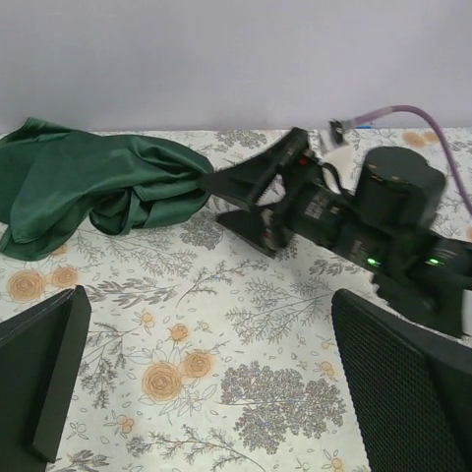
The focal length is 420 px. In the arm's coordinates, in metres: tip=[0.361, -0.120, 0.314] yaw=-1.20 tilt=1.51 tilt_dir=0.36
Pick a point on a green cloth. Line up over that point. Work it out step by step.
Green cloth: pixel (59, 174)
Where the gripper would land: (159, 451)
Offset right in the image ~ -0.140 m
Offset up in the image ~ 0.275 m
Image right, in the arm's axes = (cos(yaw), sin(yaw)) = (cos(-1.20), sin(-1.20)) = (0.362, -0.932)
Image up, in the arm's axes = (-sin(yaw), cos(yaw)) = (0.932, 0.362)
Move = offset right * image right + offset up * image up = -0.140 * (0.362, -0.932) + 0.275 * (0.932, 0.362) = (0.206, 0.230) m
New position = tip + move = (0.361, -0.120) + (0.206, 0.230) = (0.567, 0.110) m
Length of the move = sqrt(0.206**2 + 0.230**2) = 0.309 m
Lined up to begin with (within 0.02 m)? 0.309 >= 0.02, so no
